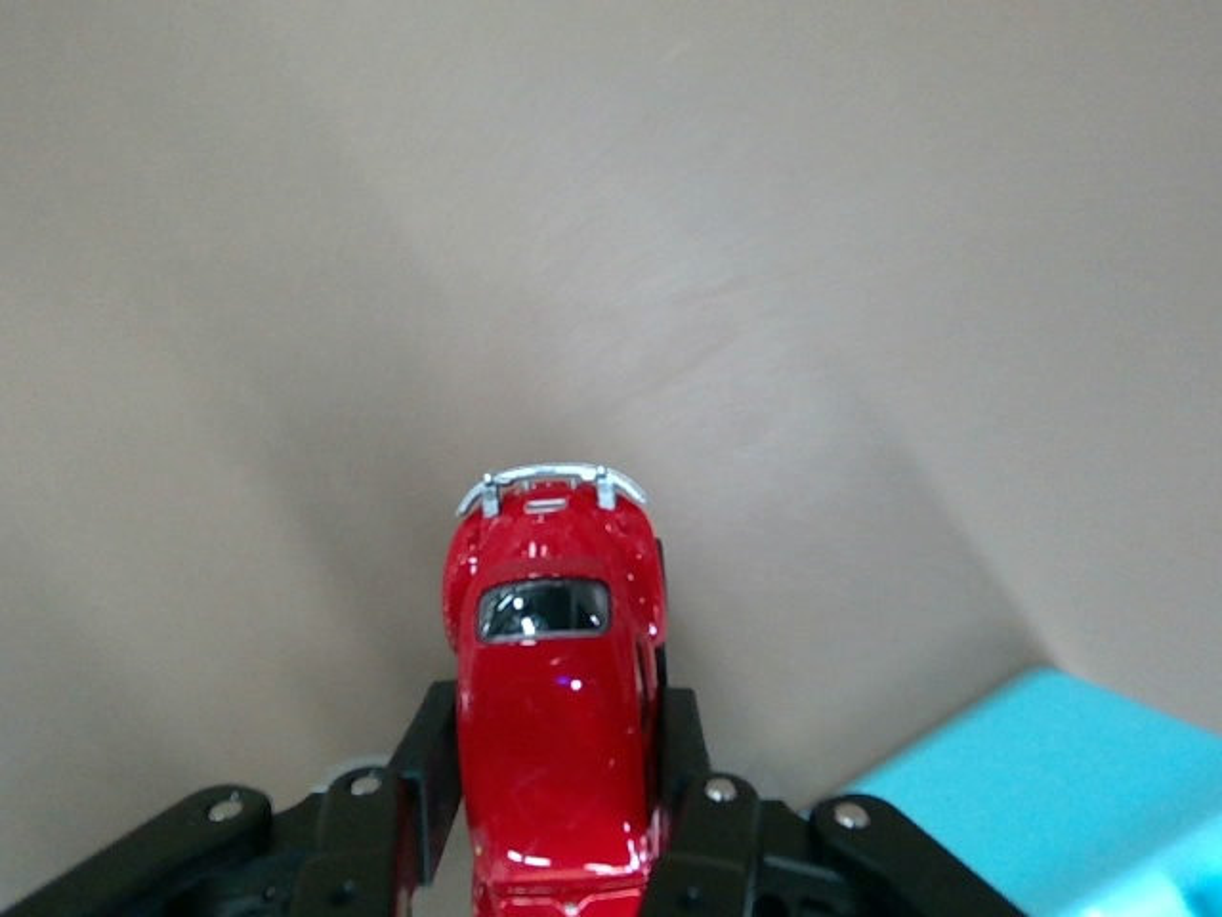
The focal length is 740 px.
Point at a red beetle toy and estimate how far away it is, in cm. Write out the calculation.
Location: (554, 593)
Opposite edges: (459, 690), (659, 690)
Span in the image = 659 - 459 = 200 px
Real span ~ 3.8 cm
Depth = focal length * real span / span in the image = 740 * 3.8 / 200 = 14.1 cm
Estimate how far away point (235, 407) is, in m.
0.25
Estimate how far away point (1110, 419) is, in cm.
25.3
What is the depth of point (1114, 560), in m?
0.26
